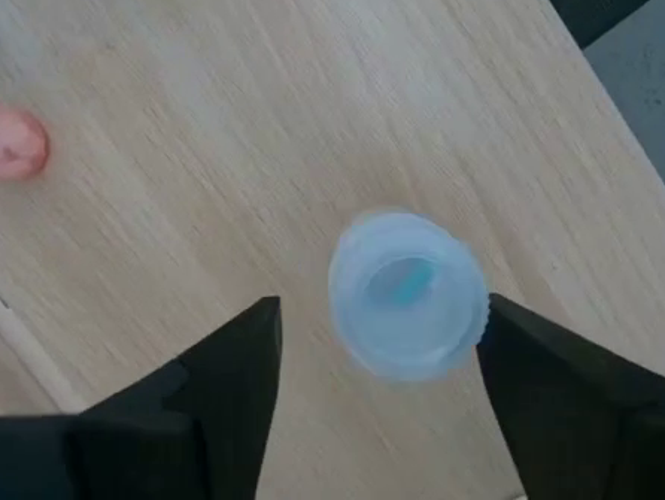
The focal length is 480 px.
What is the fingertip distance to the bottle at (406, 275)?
The bottle at (406, 275) is located 0.8in from the end effector's fingertips.
